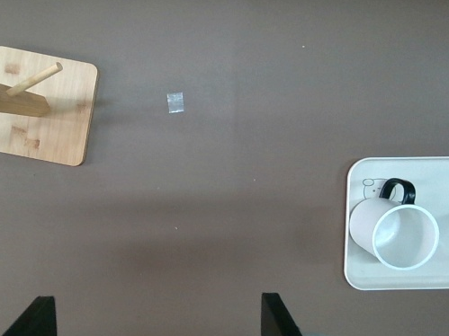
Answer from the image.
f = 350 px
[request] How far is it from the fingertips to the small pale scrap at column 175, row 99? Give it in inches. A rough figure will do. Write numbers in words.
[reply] sixteen inches
